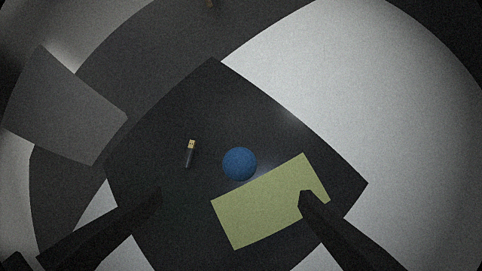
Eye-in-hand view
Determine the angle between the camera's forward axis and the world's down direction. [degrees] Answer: 23°.
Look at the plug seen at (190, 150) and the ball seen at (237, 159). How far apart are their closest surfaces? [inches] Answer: 2.0 inches.
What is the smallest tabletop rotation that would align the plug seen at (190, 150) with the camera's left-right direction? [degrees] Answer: 79°.
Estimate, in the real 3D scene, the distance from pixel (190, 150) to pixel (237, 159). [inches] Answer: 3.1 inches.
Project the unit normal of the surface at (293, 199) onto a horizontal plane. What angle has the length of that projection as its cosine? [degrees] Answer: 90°.
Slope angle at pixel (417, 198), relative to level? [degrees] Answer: 0°.
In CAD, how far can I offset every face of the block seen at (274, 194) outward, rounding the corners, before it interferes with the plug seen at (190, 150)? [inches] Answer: 2.3 inches.
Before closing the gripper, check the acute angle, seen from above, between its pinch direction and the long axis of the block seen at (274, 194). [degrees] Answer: 27°.
